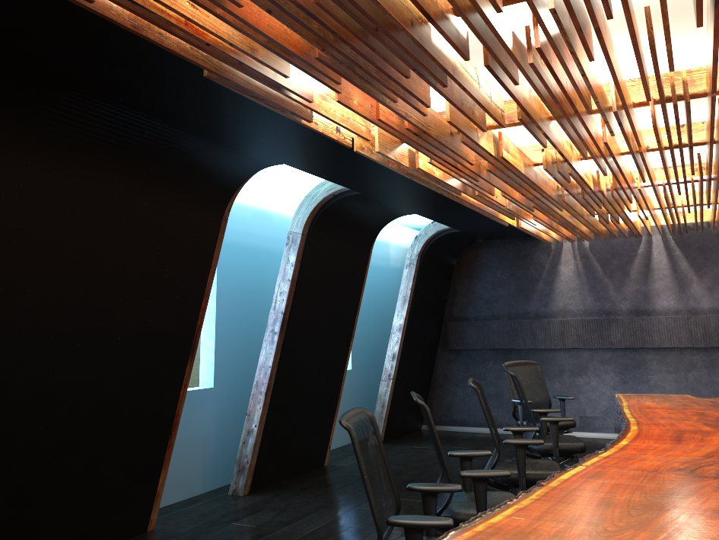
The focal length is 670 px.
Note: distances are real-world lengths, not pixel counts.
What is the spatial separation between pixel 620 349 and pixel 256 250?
18.8 ft

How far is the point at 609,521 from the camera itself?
9.91 ft

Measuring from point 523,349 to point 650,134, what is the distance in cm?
584

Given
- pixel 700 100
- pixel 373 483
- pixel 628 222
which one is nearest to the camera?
pixel 373 483

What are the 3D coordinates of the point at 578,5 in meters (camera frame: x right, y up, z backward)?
(0.98, 1.17, -2.83)

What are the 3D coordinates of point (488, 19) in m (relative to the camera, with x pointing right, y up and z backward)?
(0.55, 1.07, -2.74)

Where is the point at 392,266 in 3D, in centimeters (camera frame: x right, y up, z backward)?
(59, 6, -1220)

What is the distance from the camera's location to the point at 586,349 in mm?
10539

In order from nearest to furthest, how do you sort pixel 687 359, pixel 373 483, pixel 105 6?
pixel 105 6
pixel 373 483
pixel 687 359

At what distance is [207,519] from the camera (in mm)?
6382

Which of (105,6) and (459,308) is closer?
(105,6)

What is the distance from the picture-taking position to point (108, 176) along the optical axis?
4702mm

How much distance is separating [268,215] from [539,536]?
644cm

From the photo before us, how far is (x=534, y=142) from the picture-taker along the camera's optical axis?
7091 mm

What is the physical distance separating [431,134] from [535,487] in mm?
2214

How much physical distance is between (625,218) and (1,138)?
7.33 m

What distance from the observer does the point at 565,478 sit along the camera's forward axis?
12.6 feet

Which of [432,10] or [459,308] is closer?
[432,10]

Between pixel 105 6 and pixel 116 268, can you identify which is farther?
pixel 116 268

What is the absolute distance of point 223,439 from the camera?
774 cm

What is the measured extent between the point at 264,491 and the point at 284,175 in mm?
3616

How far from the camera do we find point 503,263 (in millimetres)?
11192

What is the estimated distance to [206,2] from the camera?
2583 mm
